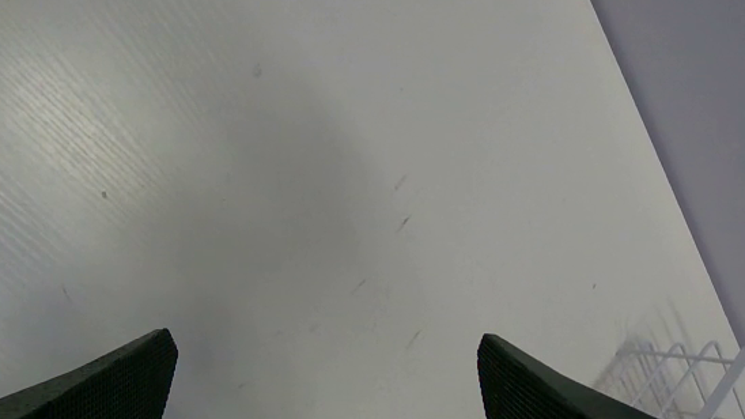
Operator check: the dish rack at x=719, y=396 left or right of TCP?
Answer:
Right
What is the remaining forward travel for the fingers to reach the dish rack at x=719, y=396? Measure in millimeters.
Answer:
119 millimeters
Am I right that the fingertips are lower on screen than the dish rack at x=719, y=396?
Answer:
No
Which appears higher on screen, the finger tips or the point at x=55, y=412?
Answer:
The finger tips
